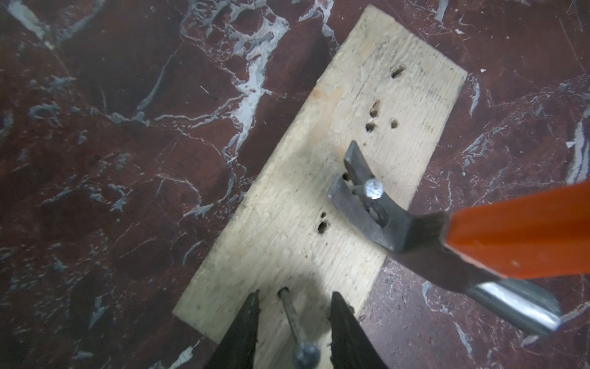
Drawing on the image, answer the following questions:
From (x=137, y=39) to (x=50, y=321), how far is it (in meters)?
0.18

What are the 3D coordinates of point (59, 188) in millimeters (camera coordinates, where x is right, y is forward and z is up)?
(-149, 131, -3)

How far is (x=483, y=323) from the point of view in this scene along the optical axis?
0.498ft

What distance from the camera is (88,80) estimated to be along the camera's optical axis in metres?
0.14

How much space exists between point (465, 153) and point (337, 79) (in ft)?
0.43

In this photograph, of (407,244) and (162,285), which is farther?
(162,285)

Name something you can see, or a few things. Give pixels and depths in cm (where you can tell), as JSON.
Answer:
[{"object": "nail", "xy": [374, 188]}, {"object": "plank", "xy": [318, 143], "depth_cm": 11.5}]

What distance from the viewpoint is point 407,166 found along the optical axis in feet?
0.39

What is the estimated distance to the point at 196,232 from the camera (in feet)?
0.45

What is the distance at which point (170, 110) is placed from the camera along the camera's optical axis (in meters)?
0.15

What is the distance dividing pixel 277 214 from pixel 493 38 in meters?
0.26

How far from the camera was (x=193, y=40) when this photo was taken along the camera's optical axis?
157mm

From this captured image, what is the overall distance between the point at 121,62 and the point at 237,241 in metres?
0.15

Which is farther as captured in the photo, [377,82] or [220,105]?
[220,105]

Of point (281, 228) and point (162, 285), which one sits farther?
point (162, 285)

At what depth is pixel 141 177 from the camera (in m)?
0.14

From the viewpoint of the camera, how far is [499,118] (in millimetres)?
183

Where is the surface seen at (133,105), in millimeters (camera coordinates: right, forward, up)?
(-112, 145, 51)
